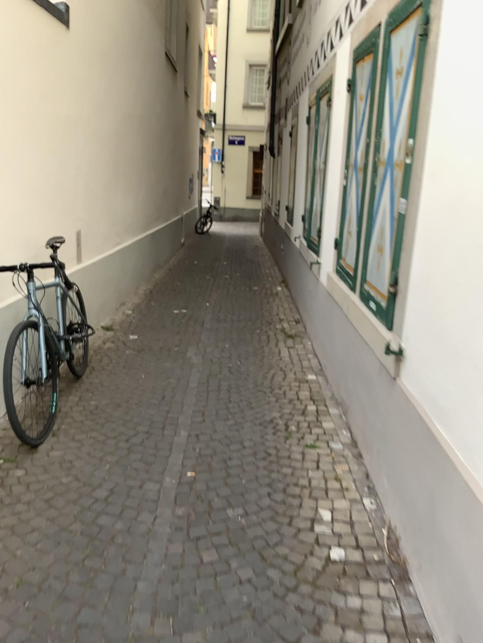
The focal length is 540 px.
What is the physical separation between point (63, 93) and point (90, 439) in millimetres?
2639

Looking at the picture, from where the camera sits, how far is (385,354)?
2518 mm

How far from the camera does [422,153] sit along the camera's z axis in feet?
7.13

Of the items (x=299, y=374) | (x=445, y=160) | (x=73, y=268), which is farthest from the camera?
(x=73, y=268)

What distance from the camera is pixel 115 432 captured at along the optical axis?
319cm

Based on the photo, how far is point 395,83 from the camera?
2.61 metres

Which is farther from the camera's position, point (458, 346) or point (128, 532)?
point (128, 532)

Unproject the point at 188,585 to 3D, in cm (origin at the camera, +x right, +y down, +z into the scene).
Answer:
(-20, 100, 204)

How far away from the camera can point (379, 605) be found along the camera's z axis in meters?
1.94

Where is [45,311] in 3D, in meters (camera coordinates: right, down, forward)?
(-1.29, -0.05, 3.53)

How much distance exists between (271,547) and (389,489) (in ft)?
1.90

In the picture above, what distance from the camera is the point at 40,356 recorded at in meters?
3.07

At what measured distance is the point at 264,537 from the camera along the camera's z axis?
2312 millimetres

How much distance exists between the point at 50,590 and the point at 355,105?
3.13 m

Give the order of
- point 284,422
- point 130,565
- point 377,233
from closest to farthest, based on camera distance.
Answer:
point 130,565 → point 377,233 → point 284,422

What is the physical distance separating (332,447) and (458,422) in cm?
143

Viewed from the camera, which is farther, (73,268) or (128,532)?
(73,268)

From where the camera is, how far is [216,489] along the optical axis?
2.67 meters

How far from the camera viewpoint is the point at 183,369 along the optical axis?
4.39 metres

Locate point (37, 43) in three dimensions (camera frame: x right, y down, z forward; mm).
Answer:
(-1351, -1829, 3572)

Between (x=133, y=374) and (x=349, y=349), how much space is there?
1.73 m

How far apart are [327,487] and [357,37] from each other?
2.73 m

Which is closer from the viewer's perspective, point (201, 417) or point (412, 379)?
point (412, 379)
